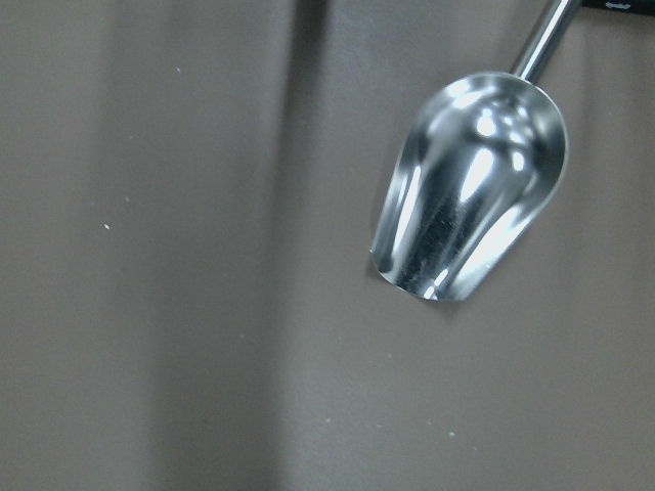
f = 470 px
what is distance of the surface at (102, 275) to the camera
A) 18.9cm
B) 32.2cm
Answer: B
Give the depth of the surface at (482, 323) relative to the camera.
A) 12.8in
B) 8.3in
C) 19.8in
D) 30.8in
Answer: A
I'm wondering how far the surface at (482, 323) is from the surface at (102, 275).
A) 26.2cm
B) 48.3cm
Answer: A
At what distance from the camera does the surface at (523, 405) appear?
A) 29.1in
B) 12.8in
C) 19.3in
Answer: B
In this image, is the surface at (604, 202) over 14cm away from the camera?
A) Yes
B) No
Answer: A
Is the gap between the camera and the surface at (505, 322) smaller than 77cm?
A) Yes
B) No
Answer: A
